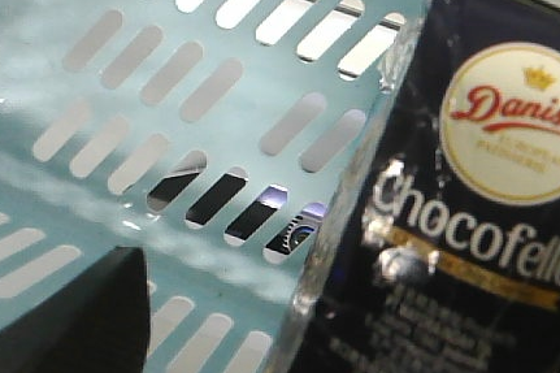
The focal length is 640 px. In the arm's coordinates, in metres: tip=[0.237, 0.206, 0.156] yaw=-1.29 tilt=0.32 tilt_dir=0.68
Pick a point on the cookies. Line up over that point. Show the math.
Cookies: pixel (489, 228)
Spot straight below the gripper: (348, 292)
Offset right in the image ≈ 0.023 m
Offset up in the image ≈ 0.018 m
Image right, in the arm's axes = (cos(yaw), sin(yaw)) = (cos(-1.29), sin(-1.29)) = (0.277, -0.961)
Image up, in the arm's axes = (-sin(yaw), cos(yaw)) = (0.961, 0.277)
Move = offset right * image right + offset up * image up = 0.023 * (0.277, -0.961) + 0.018 * (0.961, 0.277) = (0.024, -0.017) m
Goal = tip + move = (0.237, 0.206) + (0.024, -0.017) = (0.261, 0.189) m
Length of the move = sqrt(0.024^2 + (-0.017)^2) = 0.029 m
Lined up already (within 0.02 m)? 0.029 >= 0.02, so no
